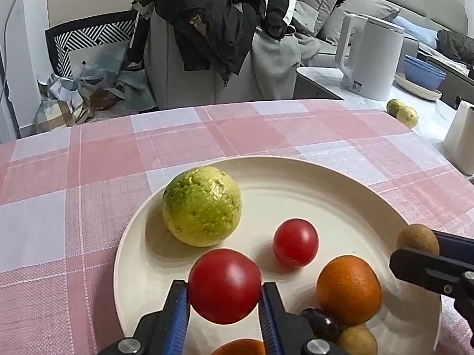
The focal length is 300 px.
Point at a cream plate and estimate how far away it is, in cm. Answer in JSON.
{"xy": [353, 220], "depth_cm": 21.5}
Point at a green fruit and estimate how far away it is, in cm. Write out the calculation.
Pixel: (201, 200)
Edges: (162, 214), (241, 200)
Size in the image = √((241 − 162)² + (214 − 200)²) = 80 px
Real size ≈ 4.7 cm
Distance from the camera = focal length × real size / size in the image = 300 × 4.7 / 80 = 17.6 cm
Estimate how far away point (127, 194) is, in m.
0.234
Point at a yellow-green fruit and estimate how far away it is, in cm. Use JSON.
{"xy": [407, 116], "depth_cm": 54.8}
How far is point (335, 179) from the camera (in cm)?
22.2
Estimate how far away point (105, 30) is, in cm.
128.0
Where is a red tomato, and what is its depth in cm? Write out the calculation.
Pixel: (225, 281)
Edges: (206, 319), (242, 254)
Size in the image = √((242 − 206)² + (319 − 254)²) = 74 px
Real size ≈ 3.0 cm
Distance from the camera = focal length × real size / size in the image = 300 × 3.0 / 74 = 12.2 cm
